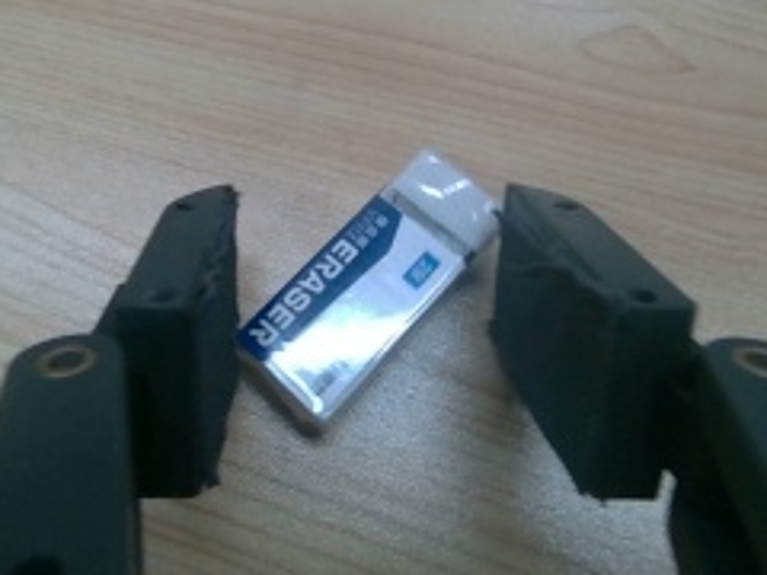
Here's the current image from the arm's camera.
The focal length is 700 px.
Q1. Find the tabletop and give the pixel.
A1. (33, 27)

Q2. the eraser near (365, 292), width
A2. 0.017m

